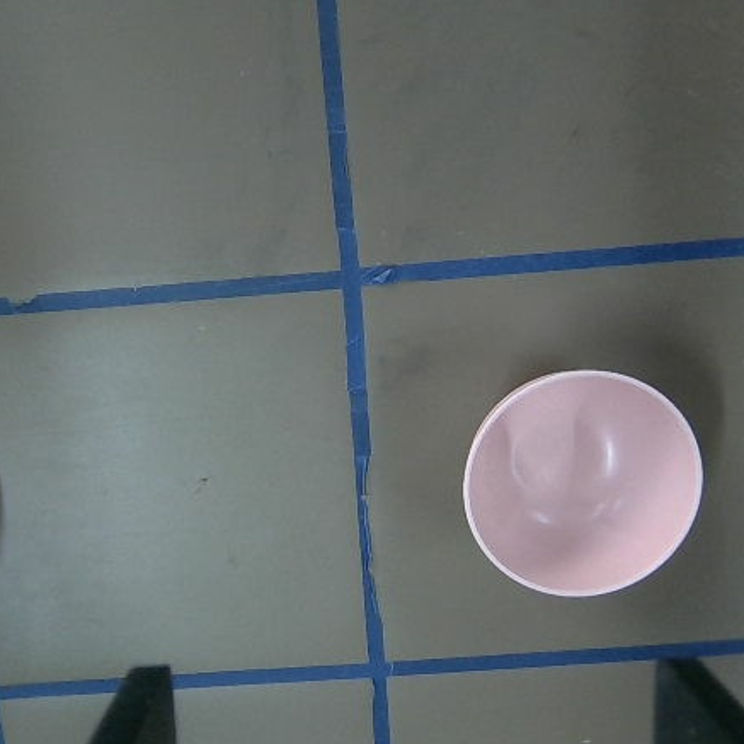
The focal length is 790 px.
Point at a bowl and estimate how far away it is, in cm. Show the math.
Location: (583, 470)
Endpoints: (583, 370), (583, 595)
Size in pixels = 595 − 370 = 225 px
Physical size ≈ 11.7 cm
Distance = focal length × physical size / size in pixels = 790 × 11.7 / 225 = 41.1 cm
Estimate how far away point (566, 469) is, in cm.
44.7
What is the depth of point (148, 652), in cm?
48.2
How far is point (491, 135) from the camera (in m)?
0.41
